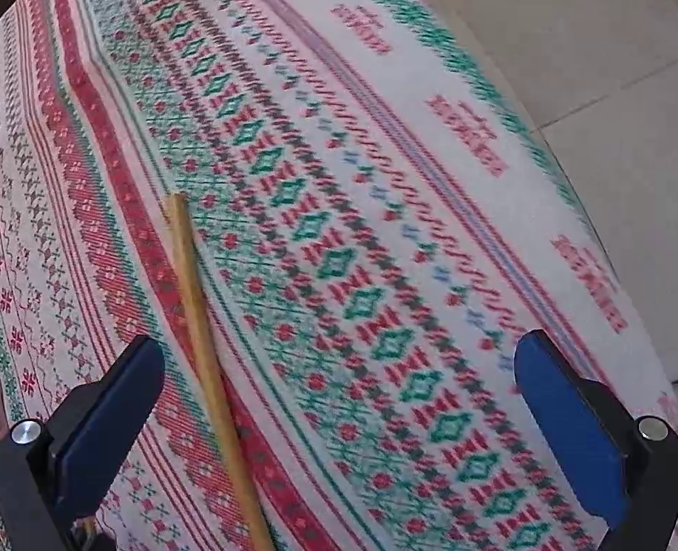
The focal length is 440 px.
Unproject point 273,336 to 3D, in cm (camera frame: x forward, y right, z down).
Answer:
(16.5, -2.5, 2.4)

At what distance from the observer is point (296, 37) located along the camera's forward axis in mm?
182

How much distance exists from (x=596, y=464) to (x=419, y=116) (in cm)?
13.5

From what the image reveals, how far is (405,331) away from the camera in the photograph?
0.496 feet

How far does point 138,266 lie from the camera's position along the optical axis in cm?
19.0

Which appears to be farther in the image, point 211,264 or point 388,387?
point 211,264

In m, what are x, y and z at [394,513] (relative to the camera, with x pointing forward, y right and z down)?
(0.143, 0.020, 0.087)

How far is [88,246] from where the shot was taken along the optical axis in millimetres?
200

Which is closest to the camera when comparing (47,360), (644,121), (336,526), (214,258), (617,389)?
(617,389)

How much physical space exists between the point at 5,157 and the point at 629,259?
0.533 metres

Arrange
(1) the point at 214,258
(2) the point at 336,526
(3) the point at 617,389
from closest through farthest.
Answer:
(3) the point at 617,389 → (2) the point at 336,526 → (1) the point at 214,258

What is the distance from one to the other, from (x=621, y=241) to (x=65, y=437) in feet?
1.443

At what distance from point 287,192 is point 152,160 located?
0.078 meters

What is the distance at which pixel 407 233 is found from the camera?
155 millimetres

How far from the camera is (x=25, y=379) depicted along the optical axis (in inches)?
8.21

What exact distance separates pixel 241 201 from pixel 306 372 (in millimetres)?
75

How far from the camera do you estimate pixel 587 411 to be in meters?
0.075

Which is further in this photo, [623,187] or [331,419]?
[623,187]

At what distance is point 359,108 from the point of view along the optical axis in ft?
0.549

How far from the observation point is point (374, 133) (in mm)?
164

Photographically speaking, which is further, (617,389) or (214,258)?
(214,258)

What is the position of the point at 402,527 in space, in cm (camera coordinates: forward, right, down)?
(14.1, 2.3, 9.4)

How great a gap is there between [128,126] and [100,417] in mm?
177
